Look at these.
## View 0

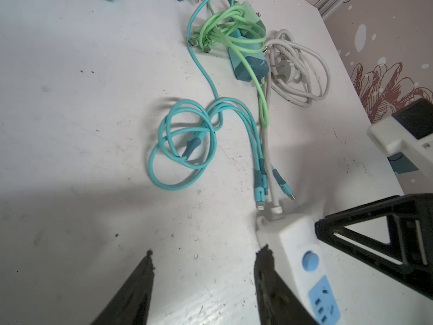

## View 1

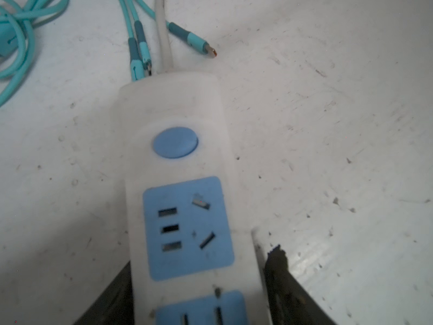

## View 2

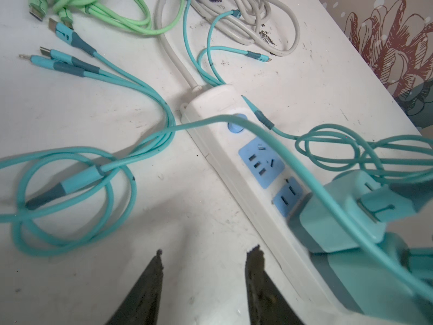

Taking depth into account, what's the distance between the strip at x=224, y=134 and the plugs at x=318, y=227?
3.3 inches

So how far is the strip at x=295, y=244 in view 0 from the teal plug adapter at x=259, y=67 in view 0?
7.6 inches

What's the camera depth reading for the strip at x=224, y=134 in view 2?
5.5 inches

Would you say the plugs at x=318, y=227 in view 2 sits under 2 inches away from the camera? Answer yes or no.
no

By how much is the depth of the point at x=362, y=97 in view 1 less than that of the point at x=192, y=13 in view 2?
3.8 inches

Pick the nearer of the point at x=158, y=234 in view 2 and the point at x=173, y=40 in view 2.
the point at x=158, y=234 in view 2

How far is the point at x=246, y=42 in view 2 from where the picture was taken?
9.6 inches

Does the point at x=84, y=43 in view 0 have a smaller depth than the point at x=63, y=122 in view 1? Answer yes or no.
no

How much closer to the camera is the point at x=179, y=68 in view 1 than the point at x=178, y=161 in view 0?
1.2 inches

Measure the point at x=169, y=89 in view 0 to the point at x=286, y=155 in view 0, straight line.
6.7 inches

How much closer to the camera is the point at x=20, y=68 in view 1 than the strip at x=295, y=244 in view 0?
2.4 inches

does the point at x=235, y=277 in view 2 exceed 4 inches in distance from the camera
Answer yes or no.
yes

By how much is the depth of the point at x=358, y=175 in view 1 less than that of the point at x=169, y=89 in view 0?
2.4 inches

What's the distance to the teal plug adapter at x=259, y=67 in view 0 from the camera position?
9.2 inches

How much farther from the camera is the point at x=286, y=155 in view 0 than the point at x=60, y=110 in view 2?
5.2 inches

